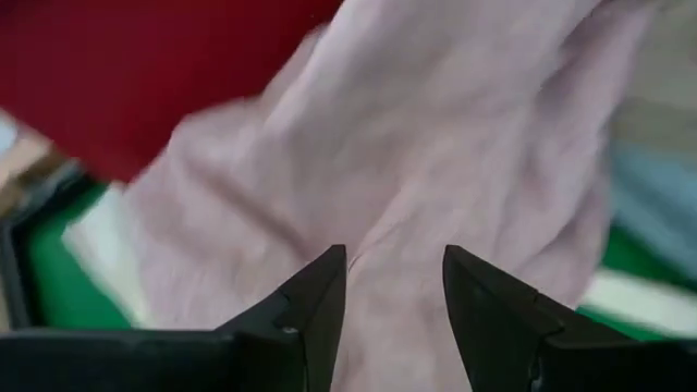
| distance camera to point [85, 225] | 14.7 inches |
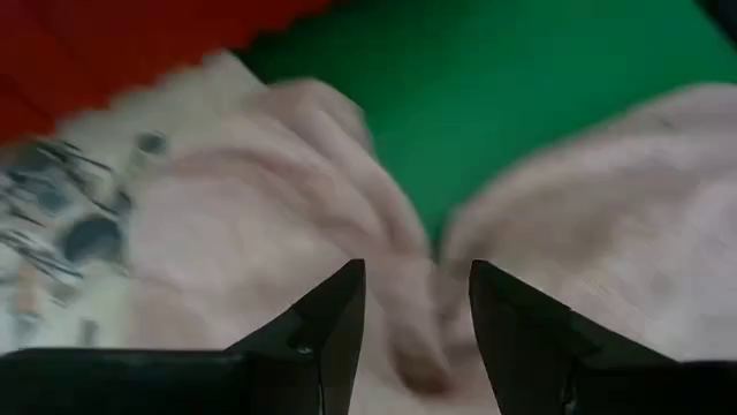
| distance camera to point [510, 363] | 3.0 inches |
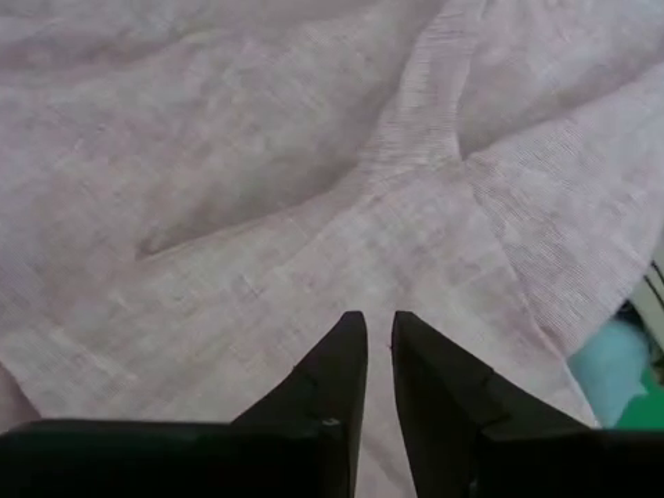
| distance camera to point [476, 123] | 9.0 inches |
